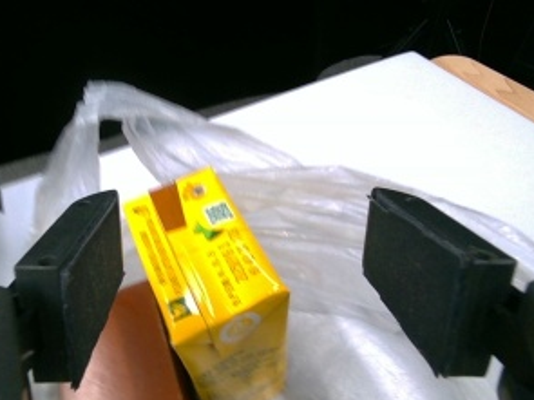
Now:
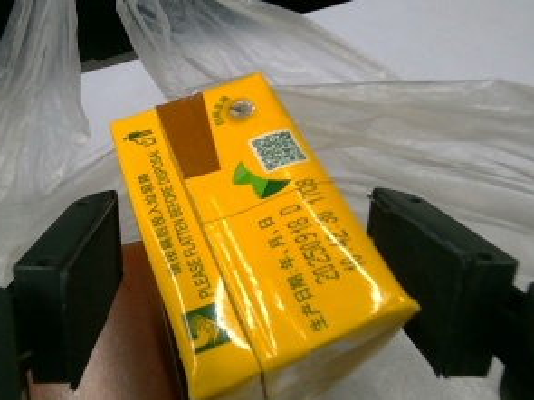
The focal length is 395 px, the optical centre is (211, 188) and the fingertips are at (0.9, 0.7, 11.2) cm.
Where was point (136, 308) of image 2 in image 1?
[146, 334]
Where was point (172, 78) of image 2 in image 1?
[161, 169]
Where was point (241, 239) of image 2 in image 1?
[197, 263]
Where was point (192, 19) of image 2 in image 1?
[169, 133]
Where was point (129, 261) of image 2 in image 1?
[138, 296]
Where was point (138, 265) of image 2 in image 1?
[142, 297]
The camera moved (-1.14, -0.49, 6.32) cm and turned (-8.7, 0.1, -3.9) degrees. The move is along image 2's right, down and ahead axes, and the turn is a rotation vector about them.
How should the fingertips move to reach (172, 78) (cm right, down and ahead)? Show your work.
Same point in image 1: (161, 169)
Lens distortion: small
Corrected for the turn = (161, 169) rotated by (8.7, -0.1, 3.9) degrees = (163, 105)
Disparity in y = 105 - 78 = 27 px
Pixels from centre = 105 - 188 = -83 px
Depth = (focal length * move down - pixels from centre * move ahead) / disparity = (395 * (-0.49) - (-83) * 6.32) / 27 = (-193.55 - (-524.56)) / 27 = 331.01 / 27 = 12.3 cm
Right of the camera = (x - centre x) * depth / focal length = (172 - 211) * 12.3 / 395 = -1.2 cm
Down from the camera = (y - centre y) * depth / focal length = (78 - 188) * 12.3 / 395 = -3.4 cm
Offset = (right, down, depth) - fingertips = (-1.2, -3.4, 12.3) - (0.9, 0.7, 11.2) = (-2.1, -4.1, 1.1) cm
Between the fingers? no
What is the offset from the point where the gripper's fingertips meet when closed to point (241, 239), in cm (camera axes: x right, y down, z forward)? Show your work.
Same point in image 1: (197, 263)
Lens distortion: small
Corrected for the turn = (197, 263) rotated by (8.7, -0.1, 3.9) degrees = (194, 201)
Disparity in x = 194 - 241 = -47 px
Pixels from centre = 194 - 211 = -17 px
Depth = (focal length * move right - pixels from centre * move ahead) / disparity = (395 * (-1.14) - (-17) * 6.32) / (-47) = (-450.3 - (-107.44)) / (-47) = -342.86 / (-47) = 7.3 cm
Right of the camera = (x - centre x) * depth / focal length = (241 - 211) * 7.3 / 395 = 0.6 cm
Down from the camera = (y - centre y) * depth / focal length = (239 - 188) * 7.3 / 395 = 0.9 cm
Offset = (right, down, depth) - fingertips = (0.6, 0.9, 7.3) - (0.9, 0.7, 11.2) = (-0.3, 0.2, -3.9) cm
Between the fingers? maybe
